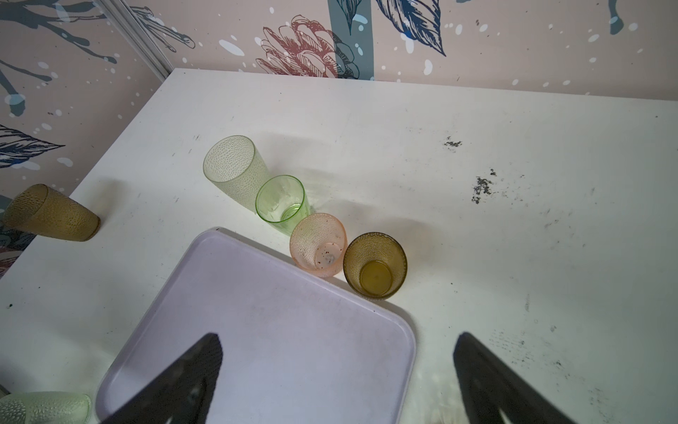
<question>Identify the short amber-brown tumbler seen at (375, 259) and give its position relative to the camera as x, y, z in millimetres, using the axes x right, y down, z forward.</question>
<answer>(55, 71, 350)</answer>
